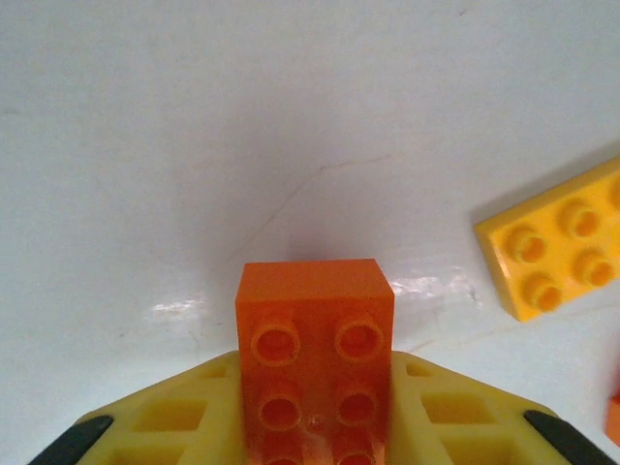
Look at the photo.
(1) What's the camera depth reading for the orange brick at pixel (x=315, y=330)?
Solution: Estimated at 7.6 cm.
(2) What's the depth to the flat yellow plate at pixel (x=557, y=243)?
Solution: Somewhere near 10.7 cm.
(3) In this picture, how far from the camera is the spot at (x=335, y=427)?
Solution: That's 8.2 cm.
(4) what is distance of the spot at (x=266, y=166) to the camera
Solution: About 10.5 cm.
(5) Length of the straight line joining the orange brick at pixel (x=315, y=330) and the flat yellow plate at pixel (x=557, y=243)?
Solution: ~7.8 cm
